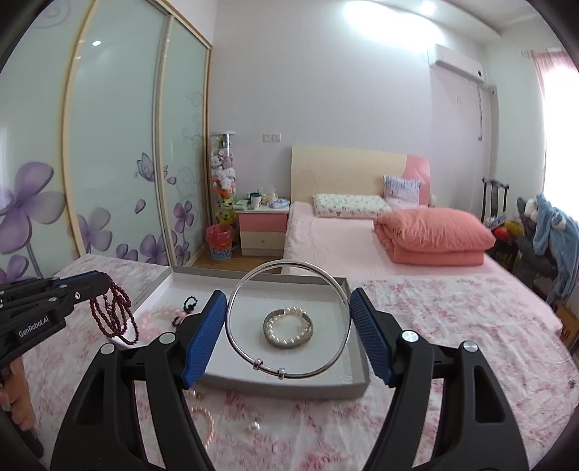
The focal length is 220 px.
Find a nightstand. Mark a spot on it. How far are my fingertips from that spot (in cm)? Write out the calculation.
Where the fingertips would meet: pixel (290, 297), depth ≈ 12.9 cm
Nightstand: pixel (262, 228), depth ≈ 203.0 cm
Forward = object depth − fingertip depth = 203.0 − 12.9 = 190.1 cm
Right of the fingertips ≈ -24.3 cm
Down from the fingertips ≈ -10.3 cm
Distance = √(forward² + right² + down²) = √(190.1² + (-24.3)² + (-10.3)²) = 191.9 cm
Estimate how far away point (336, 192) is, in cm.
216.0
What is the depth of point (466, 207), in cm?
219.6
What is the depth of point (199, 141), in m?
1.968
